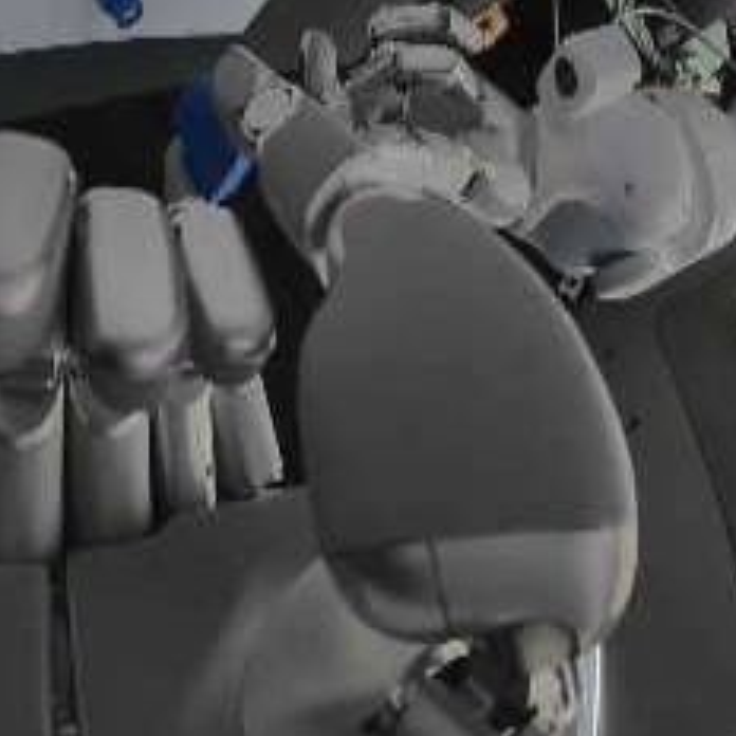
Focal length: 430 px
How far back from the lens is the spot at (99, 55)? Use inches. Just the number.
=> 7.5
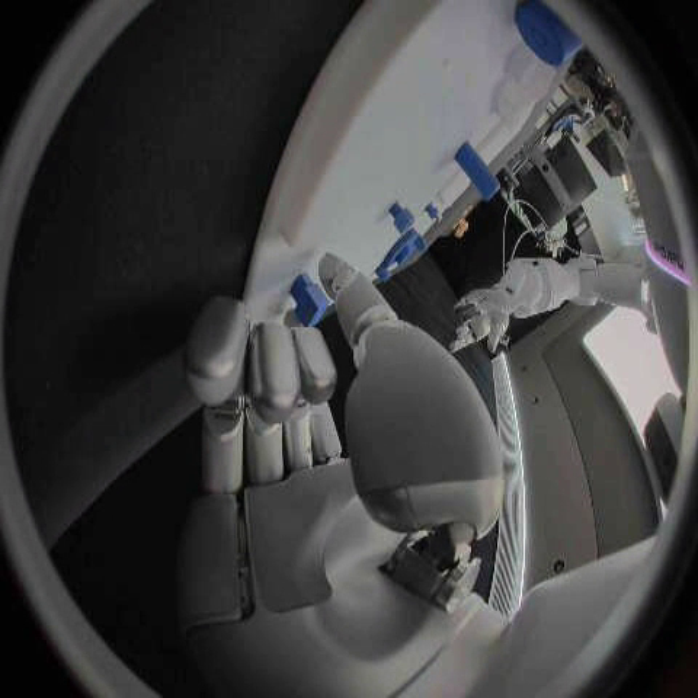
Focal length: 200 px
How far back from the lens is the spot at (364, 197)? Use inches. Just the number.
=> 3.2
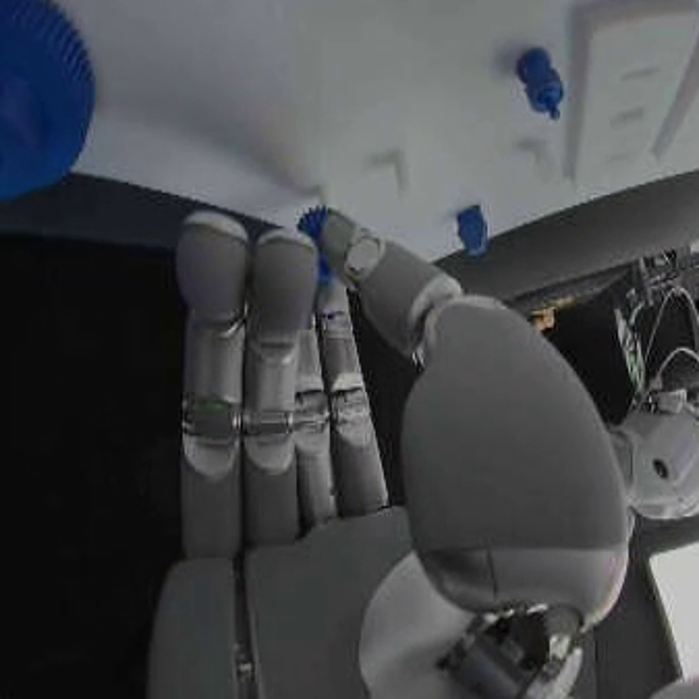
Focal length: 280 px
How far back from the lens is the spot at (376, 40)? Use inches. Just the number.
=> 2.5
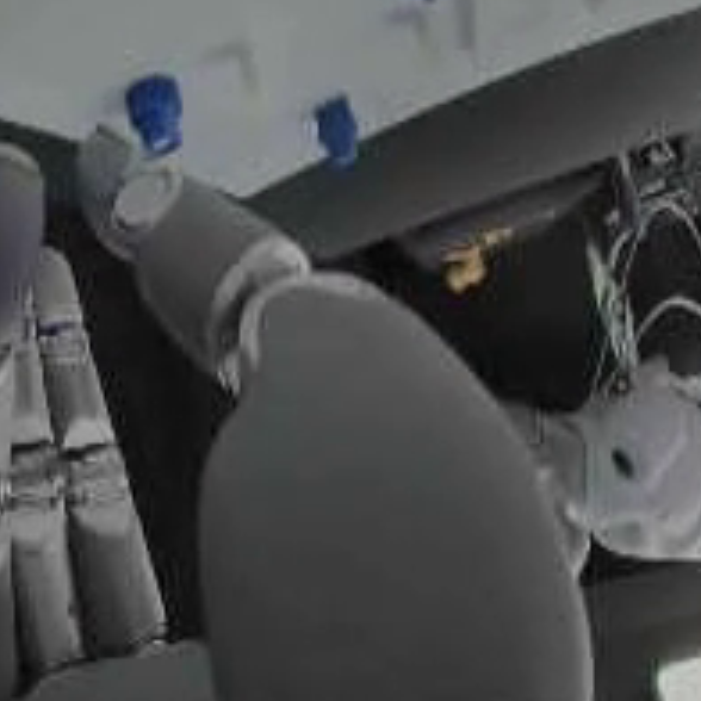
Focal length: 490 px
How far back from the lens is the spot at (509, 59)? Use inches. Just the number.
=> 10.1
